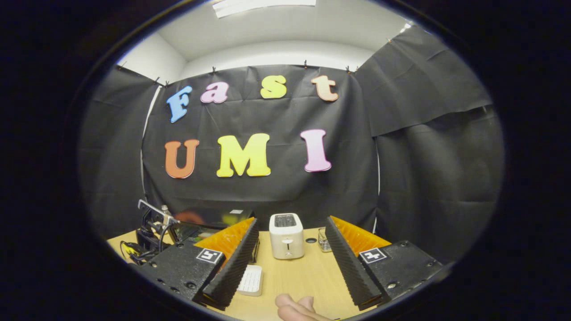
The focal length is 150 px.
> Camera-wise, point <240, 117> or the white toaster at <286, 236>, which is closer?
white toaster at <286, 236>
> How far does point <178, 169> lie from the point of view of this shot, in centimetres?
78.5
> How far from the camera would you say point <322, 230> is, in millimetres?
570
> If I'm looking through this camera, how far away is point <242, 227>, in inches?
4.9
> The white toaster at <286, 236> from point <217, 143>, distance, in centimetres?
77.5
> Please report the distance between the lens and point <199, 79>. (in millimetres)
847
